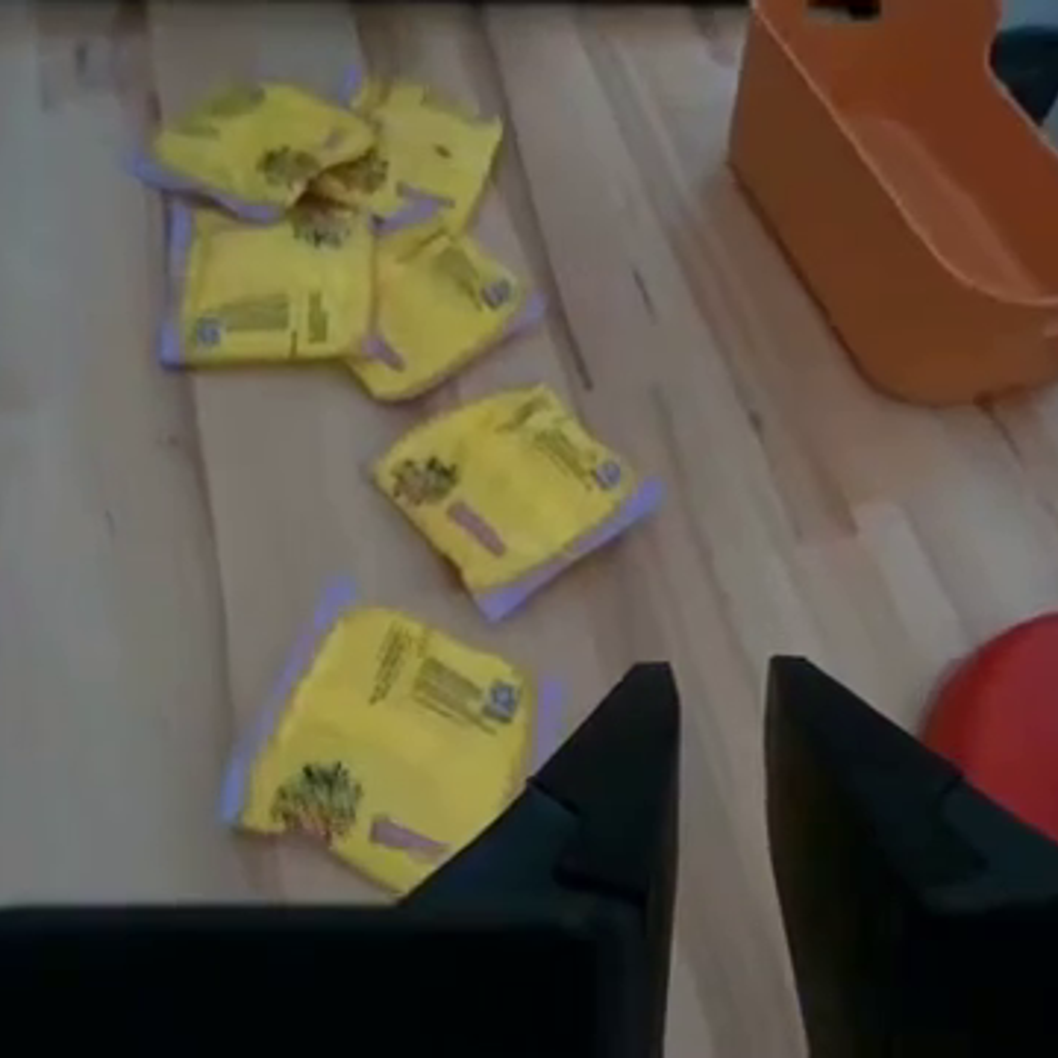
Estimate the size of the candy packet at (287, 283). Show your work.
True size: about 7.5 cm
Endpoints: (168, 283), (371, 283)
Size in pixels = 371 - 168 = 203 px
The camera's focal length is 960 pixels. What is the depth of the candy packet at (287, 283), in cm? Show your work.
Depth = focal length * true size / size in pixels = 960 * 7.5 / 203 = 35.5 cm
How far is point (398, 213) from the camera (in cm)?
39.7
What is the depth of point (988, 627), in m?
0.361
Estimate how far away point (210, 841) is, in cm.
26.8
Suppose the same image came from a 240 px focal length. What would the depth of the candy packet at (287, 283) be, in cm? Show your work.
Depth = focal length * true size / size in pixels = 240 * 7.5 / 203 = 8.9 cm
